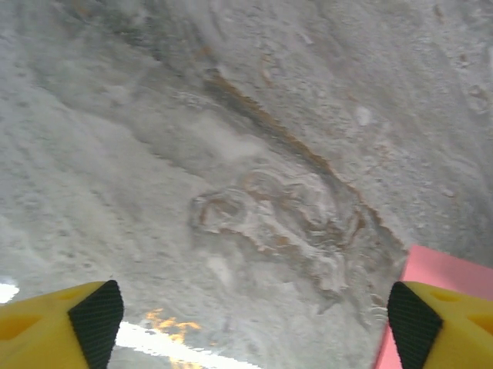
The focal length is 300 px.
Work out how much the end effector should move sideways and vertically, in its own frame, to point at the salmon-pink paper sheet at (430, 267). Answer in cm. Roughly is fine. 12cm to the right, 6cm down
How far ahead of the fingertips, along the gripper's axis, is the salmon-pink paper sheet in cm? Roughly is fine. About 9cm
